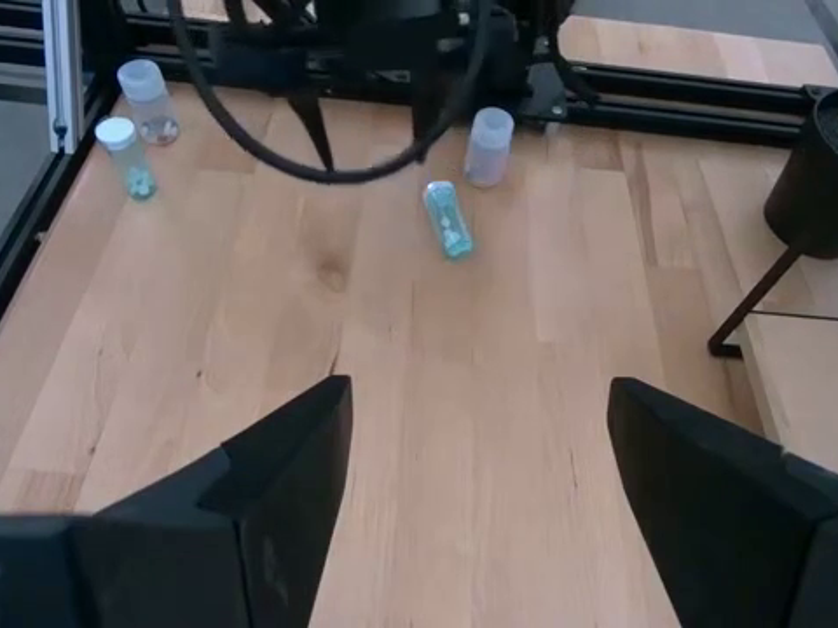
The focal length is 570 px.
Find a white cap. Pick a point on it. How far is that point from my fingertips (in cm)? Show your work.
Where the fingertips would meet: pixel (481, 408), depth ≈ 10.9 cm
White cap: pixel (138, 75), depth ≈ 46.1 cm
Forward = object depth − fingertip depth = 46.1 − 10.9 = 35.2 cm
Right of the fingertips ≈ -24.6 cm
Down from the fingertips ≈ -21.2 cm
Total distance = √(forward² + right² + down²) = √(35.2² + (-24.6)² + (-21.2)²) = 47.9 cm
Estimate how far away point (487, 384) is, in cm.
39.8
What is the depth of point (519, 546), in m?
0.342
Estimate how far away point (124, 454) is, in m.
0.352
